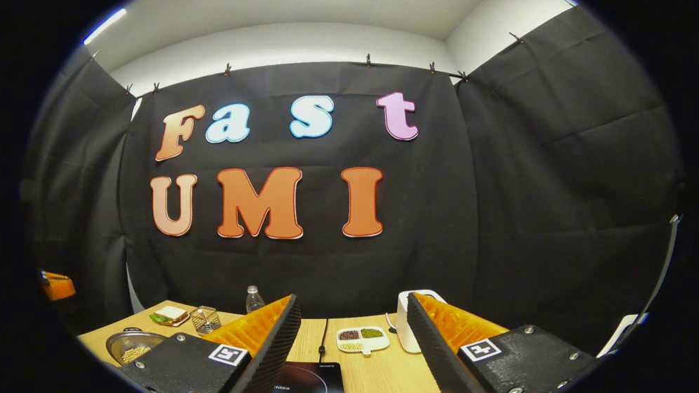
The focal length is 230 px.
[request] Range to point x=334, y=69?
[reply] Roughly 108.3 cm from the viewpoint.
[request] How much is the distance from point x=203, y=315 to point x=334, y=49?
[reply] ~178.3 cm
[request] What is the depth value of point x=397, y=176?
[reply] It's about 100.3 cm away.
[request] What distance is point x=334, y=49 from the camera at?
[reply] Somewhere near 121.0 cm.
